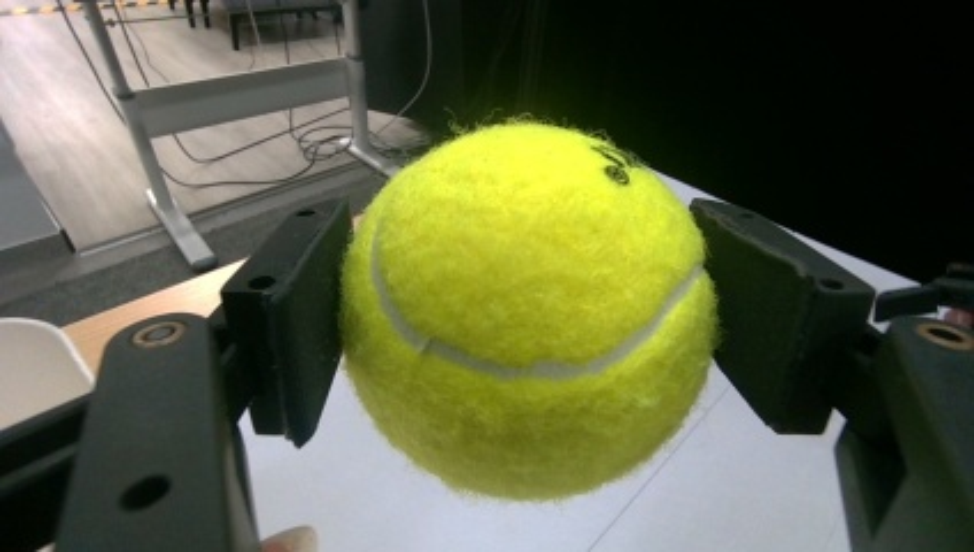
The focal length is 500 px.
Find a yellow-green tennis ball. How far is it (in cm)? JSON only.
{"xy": [529, 309], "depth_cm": 5.9}
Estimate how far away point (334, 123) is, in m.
2.391
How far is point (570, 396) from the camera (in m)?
0.060
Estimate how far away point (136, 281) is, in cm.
141.1
